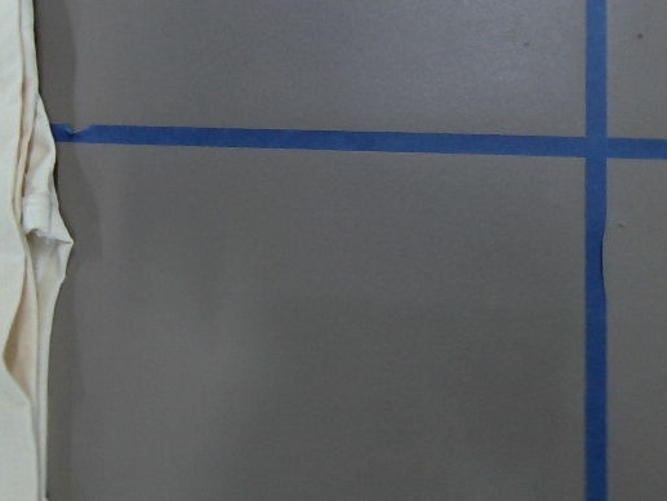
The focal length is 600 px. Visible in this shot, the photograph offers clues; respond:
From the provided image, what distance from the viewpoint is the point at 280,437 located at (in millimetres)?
288

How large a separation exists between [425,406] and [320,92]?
0.162 metres

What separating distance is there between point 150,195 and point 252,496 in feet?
0.513

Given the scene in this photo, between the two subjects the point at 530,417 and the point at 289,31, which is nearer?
the point at 530,417

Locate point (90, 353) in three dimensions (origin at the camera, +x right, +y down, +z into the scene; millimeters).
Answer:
(-122, 51, 300)

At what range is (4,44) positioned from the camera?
0.310m

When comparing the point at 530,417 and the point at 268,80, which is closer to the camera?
the point at 530,417

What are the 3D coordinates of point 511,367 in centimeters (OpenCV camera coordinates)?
(8.3, 5.5, 28.1)

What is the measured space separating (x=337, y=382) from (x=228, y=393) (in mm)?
53

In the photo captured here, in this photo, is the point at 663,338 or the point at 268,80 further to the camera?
the point at 268,80

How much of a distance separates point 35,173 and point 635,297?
0.298 meters

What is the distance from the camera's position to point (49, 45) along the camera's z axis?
1.043 feet

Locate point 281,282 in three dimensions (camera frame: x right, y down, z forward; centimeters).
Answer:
(-2.5, 1.6, 29.5)

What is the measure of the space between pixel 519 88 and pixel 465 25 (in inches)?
1.67

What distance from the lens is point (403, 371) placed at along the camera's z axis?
285mm

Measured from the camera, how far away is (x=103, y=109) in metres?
0.311

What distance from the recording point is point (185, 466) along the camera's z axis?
291 mm

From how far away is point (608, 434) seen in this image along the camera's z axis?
274 mm

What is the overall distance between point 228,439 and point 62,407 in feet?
0.282

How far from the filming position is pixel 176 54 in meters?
0.310

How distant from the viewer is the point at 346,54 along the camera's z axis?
302 millimetres
